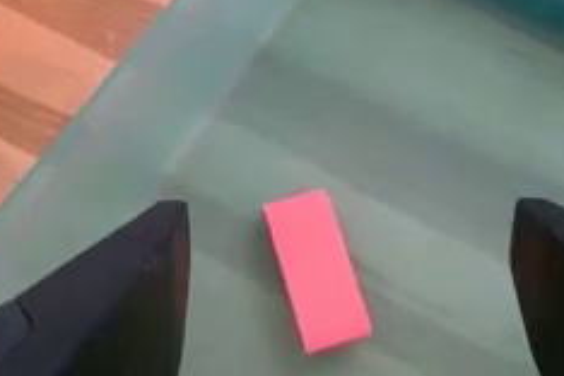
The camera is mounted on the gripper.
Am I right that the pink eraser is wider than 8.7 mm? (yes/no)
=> Yes.
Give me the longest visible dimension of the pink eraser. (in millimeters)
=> It comes to about 47 mm.
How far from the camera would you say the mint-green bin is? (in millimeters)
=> Around 292 mm.
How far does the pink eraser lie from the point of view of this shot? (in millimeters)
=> Close to 249 mm.
